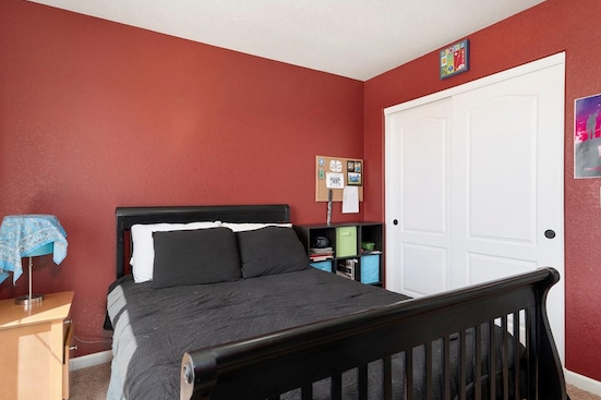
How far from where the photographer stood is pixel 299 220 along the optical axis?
332 centimetres

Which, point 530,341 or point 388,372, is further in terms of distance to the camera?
point 530,341

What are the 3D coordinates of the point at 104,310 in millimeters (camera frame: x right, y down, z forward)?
(-1427, 801, 2376)

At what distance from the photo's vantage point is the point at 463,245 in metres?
2.85

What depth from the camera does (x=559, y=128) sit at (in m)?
2.25

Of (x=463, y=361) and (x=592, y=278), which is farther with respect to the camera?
(x=592, y=278)

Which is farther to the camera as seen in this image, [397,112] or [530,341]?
[397,112]

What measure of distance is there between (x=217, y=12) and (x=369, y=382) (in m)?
2.42

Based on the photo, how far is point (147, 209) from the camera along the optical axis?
247 centimetres

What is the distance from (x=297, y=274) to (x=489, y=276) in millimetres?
1519

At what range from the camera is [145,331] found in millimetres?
1376

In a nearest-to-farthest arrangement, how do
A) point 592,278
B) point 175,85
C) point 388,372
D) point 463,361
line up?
point 388,372 → point 463,361 → point 592,278 → point 175,85

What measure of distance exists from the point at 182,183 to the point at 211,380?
2.30m

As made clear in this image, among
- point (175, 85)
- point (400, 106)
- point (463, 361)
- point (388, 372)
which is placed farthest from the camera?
point (400, 106)

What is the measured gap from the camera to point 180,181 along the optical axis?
2.68m

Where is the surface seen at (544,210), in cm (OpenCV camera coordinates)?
(166, 8, 233)

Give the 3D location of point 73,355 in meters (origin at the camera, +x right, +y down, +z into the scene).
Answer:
(-1.58, 1.09, 2.27)

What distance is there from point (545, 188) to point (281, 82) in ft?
7.51

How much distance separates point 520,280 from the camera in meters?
1.15

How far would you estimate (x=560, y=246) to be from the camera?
2.24 meters

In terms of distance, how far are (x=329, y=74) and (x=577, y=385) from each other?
10.4ft

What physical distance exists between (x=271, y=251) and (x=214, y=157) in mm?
968

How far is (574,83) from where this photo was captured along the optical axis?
7.13 ft
